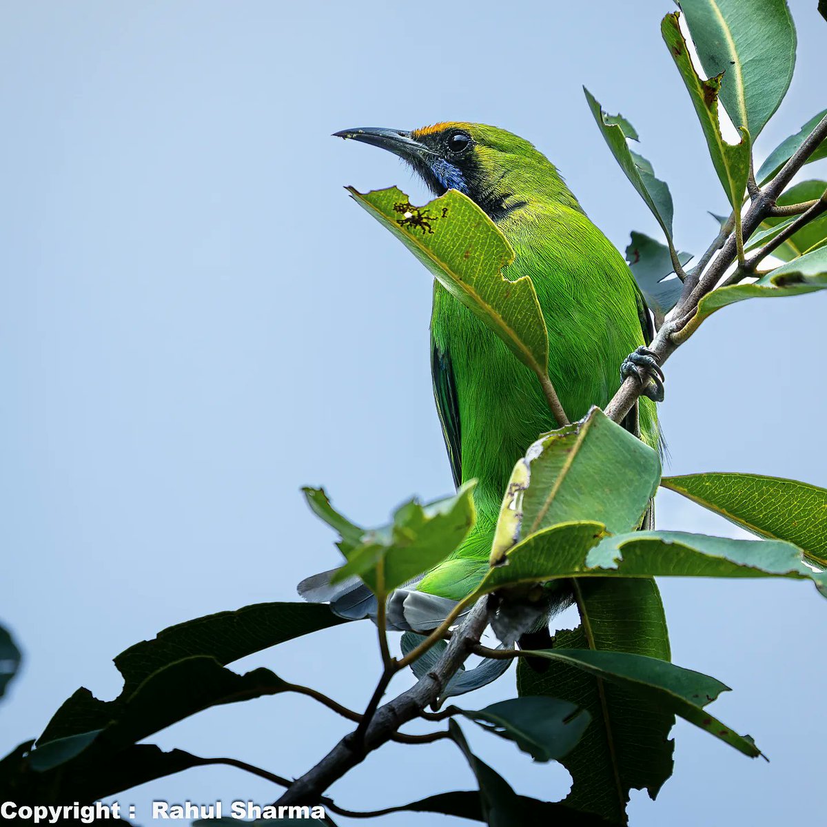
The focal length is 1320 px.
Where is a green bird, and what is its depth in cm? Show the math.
Position in the image: (485, 362)
Opposite edges: (435, 623), (543, 156)
Size in pixels = √((543 - 435)² + (623 - 156)²) = 479 px
Actual size ≈ 8.9 cm
Depth = focal length · actual size / size in pixels = 1320 · 8.9 / 479 = 24.5 cm
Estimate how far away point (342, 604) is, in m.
0.166
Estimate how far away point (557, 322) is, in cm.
23.7
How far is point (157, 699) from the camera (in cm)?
14.1
